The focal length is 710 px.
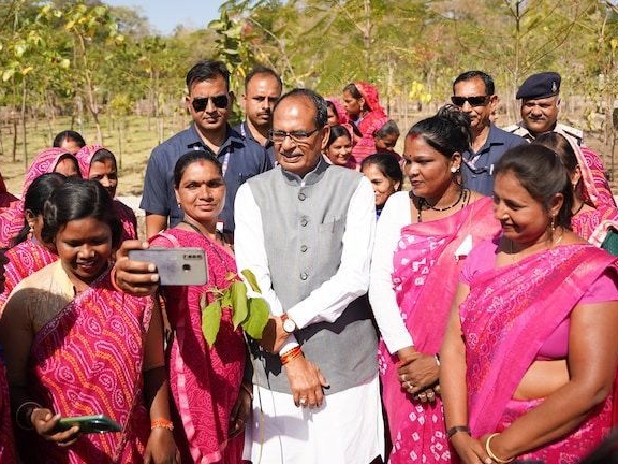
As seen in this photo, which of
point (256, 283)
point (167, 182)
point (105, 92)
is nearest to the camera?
point (256, 283)

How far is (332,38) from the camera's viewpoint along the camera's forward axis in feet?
40.2

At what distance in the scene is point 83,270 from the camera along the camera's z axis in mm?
2328

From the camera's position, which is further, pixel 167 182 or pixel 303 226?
pixel 167 182

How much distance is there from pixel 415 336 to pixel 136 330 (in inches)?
47.3

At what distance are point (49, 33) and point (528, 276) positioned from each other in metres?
14.0

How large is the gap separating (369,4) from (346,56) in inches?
72.3

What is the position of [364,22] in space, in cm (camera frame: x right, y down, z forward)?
(83, -315, 1067)

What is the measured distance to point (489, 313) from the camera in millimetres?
2413

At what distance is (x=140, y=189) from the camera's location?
13.7 metres

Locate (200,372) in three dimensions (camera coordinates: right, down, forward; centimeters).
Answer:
(-42, 54, 269)

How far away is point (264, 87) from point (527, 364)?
8.81 ft

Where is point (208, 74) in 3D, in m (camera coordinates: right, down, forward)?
(-0.58, -0.91, 4.05)

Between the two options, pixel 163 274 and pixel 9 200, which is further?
pixel 9 200

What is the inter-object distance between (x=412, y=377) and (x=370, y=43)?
8.19 m

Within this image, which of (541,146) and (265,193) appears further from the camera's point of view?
(265,193)

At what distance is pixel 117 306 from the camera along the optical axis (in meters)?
2.33

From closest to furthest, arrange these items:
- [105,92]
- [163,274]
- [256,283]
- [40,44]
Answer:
[163,274], [256,283], [40,44], [105,92]

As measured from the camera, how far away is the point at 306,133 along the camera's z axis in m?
2.89

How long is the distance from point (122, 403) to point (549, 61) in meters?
16.0

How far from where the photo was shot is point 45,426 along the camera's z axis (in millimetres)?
2074

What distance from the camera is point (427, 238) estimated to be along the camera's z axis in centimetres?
296

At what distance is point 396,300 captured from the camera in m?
3.01
